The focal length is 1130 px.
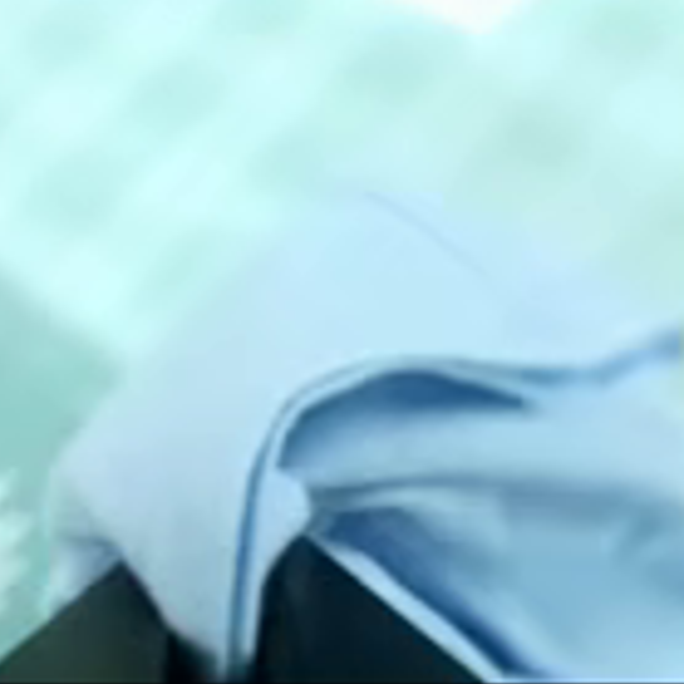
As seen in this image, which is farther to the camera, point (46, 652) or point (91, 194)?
point (91, 194)

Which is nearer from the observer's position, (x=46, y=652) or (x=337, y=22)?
(x=46, y=652)

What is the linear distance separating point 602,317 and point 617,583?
0.381ft

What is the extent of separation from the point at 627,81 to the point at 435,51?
9.0 cm

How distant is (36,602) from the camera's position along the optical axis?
0.462 m

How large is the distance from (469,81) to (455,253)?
0.316ft

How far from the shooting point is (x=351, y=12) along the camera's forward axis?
572 mm

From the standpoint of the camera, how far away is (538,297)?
1.598ft

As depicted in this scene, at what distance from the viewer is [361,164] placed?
20.99 inches

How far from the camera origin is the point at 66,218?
544 mm

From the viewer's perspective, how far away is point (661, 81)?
53.5cm

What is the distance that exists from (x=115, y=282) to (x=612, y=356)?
0.224m

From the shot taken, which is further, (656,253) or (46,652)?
(656,253)

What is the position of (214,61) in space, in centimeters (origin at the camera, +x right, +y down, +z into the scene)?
(-6.5, -14.4, 57.2)

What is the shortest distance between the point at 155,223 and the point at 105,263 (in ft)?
0.100

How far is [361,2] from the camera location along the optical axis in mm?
574

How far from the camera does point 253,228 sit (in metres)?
0.526

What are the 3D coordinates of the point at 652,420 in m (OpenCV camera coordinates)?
(0.118, 0.030, 0.451)

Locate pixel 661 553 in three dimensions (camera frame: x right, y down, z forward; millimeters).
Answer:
(114, 76, 422)

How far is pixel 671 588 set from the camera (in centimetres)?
42.0

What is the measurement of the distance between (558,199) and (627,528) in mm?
160
